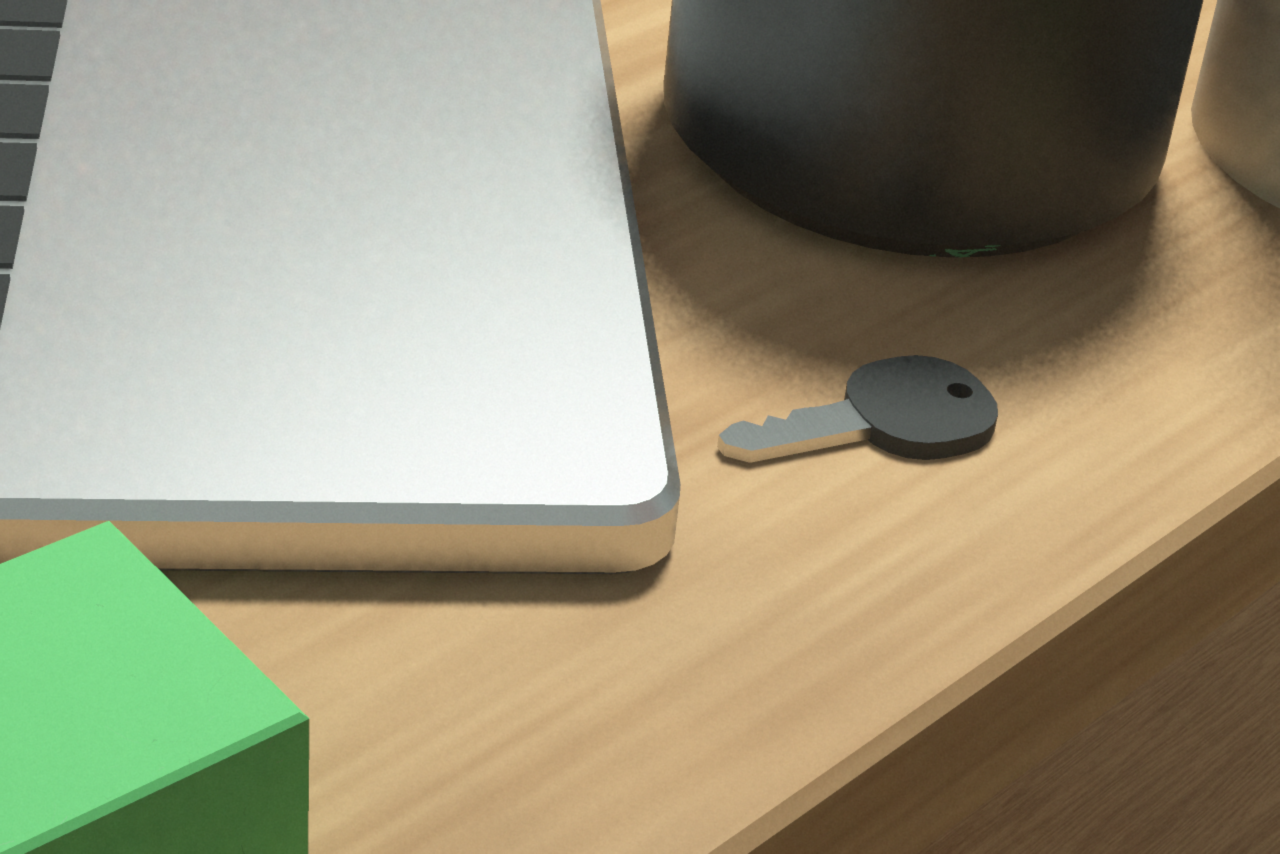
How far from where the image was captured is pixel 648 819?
307 millimetres

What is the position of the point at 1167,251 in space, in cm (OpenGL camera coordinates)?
(8.9, 3.0, -42.6)

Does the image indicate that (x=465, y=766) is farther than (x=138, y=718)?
Yes

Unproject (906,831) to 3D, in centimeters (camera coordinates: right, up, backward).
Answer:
(3.6, -5.4, -33.9)

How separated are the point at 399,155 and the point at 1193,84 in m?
0.161

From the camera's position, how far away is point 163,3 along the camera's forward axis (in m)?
0.442

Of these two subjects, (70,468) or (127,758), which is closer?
(127,758)

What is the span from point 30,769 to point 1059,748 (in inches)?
46.36

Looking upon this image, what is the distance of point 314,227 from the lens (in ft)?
1.269

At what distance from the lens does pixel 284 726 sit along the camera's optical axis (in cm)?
27.6

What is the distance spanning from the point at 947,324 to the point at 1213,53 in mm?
89

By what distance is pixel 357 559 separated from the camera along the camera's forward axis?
0.336m

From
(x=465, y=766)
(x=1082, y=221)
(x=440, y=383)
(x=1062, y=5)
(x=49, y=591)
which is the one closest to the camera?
(x=49, y=591)

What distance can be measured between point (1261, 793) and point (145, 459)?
113.8 cm

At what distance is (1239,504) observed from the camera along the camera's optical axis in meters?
0.372

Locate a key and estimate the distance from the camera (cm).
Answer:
(882,415), 37.4 cm

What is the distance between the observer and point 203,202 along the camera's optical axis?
0.390 m

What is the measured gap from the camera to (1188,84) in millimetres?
476
